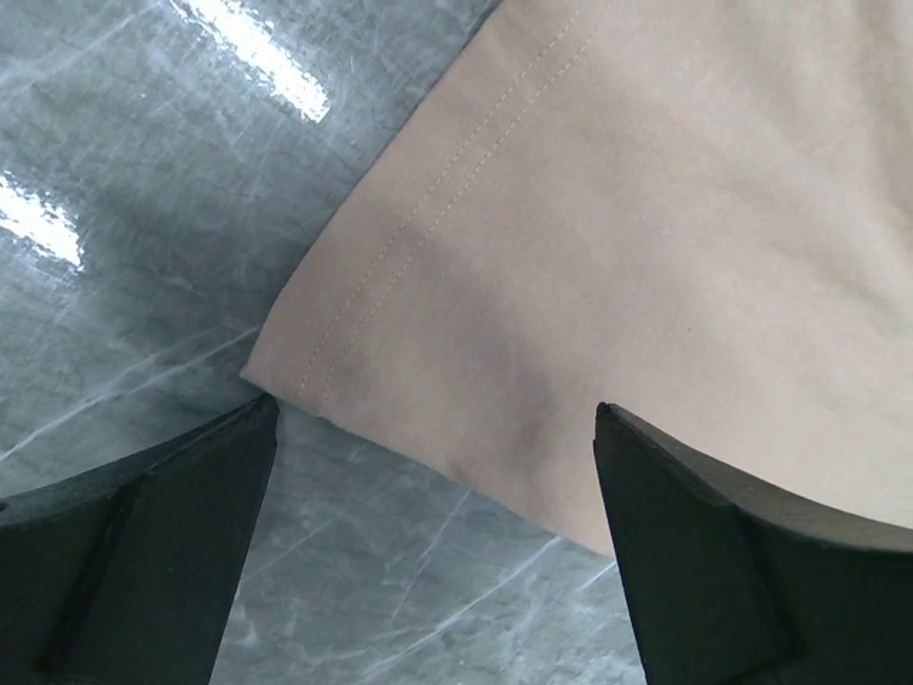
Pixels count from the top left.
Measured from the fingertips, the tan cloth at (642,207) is 9.1 centimetres away.
